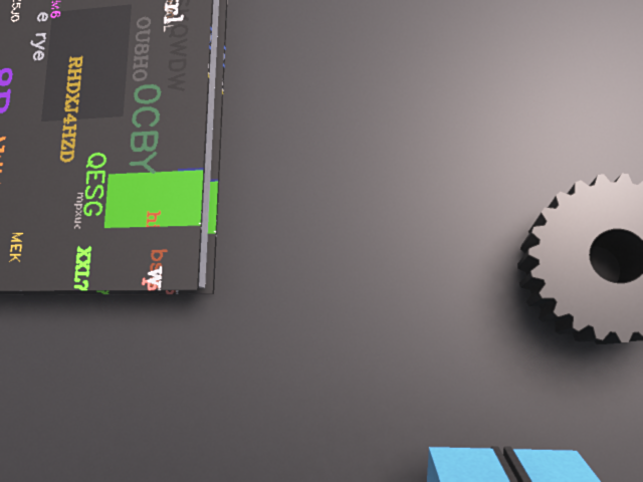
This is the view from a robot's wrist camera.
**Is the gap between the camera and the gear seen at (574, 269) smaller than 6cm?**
No.

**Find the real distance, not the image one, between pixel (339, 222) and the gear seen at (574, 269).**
Roughly 5.4cm.

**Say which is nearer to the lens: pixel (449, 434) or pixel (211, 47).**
Pixel (449, 434).

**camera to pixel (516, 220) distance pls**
Roughly 13.9cm.

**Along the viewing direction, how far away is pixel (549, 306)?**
Roughly 12.5cm.

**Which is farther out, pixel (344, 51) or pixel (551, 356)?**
Pixel (344, 51).

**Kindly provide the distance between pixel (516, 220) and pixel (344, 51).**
Roughly 5.9cm.

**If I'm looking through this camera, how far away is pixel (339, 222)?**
Roughly 14.7cm.

